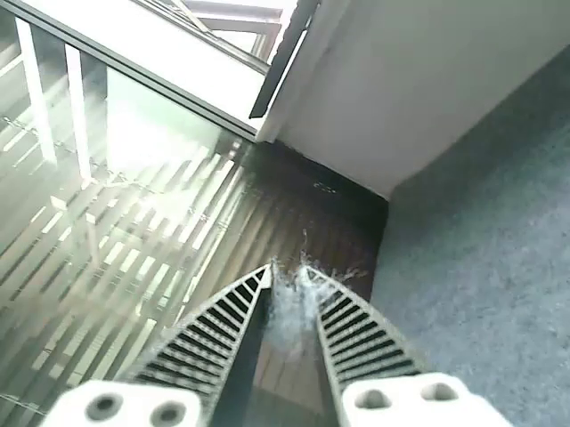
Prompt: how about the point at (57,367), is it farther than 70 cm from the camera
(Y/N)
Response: N.

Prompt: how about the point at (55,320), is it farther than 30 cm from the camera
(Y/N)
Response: Y.

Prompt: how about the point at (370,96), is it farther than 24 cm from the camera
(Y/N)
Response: Y.

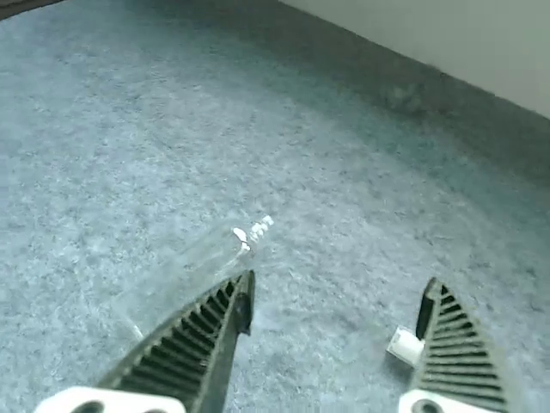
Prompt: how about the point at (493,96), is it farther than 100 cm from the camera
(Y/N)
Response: N.

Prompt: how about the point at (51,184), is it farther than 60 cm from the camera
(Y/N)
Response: N.

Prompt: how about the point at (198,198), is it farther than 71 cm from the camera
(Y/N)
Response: N.

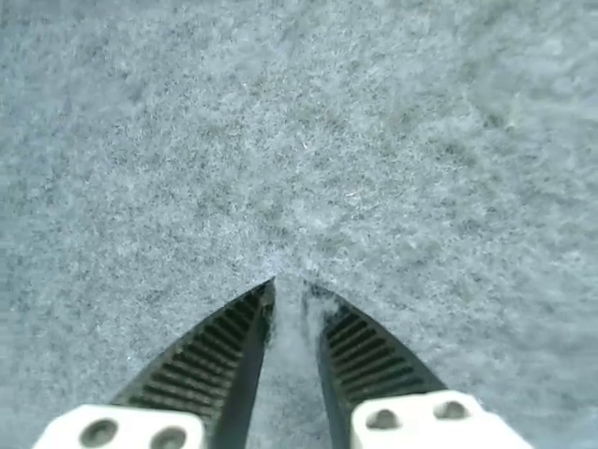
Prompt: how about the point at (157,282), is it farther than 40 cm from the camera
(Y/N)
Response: N.

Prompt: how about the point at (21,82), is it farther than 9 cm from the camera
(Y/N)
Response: Y.

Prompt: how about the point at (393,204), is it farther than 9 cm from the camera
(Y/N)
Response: Y.

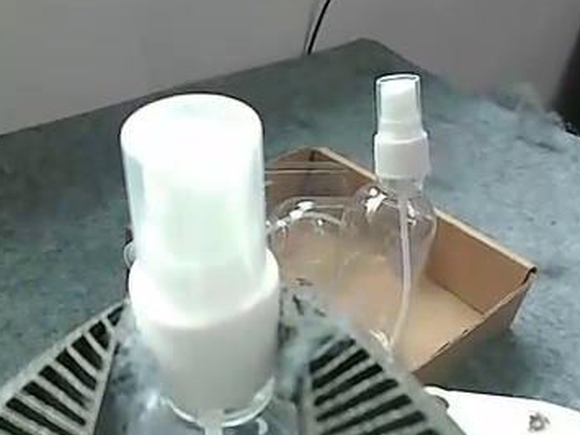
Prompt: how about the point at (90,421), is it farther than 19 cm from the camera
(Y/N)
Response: N.

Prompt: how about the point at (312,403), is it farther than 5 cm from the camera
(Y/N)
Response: Y.

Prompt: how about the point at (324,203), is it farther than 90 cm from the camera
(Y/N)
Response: N.

